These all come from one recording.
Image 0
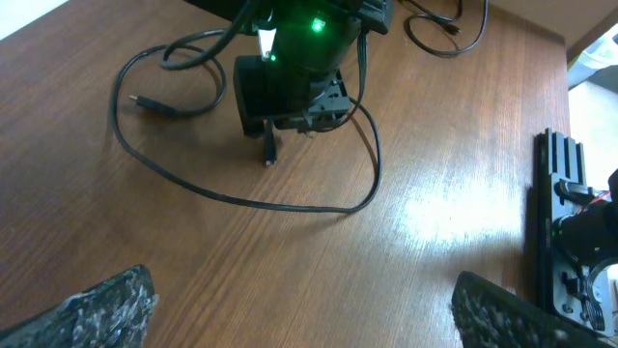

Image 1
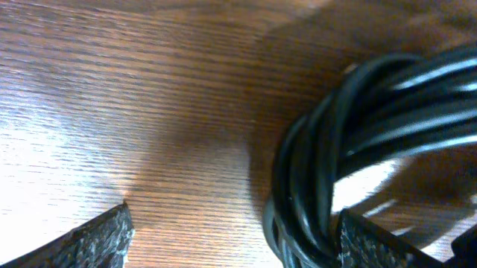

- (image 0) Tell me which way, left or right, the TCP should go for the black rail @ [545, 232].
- For alignment with the black rail @ [545, 232], the direction of travel is right.
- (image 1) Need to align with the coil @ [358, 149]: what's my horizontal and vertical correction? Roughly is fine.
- The horizontal and vertical correction to target the coil @ [358, 149] is 38 mm right and 35 mm up.
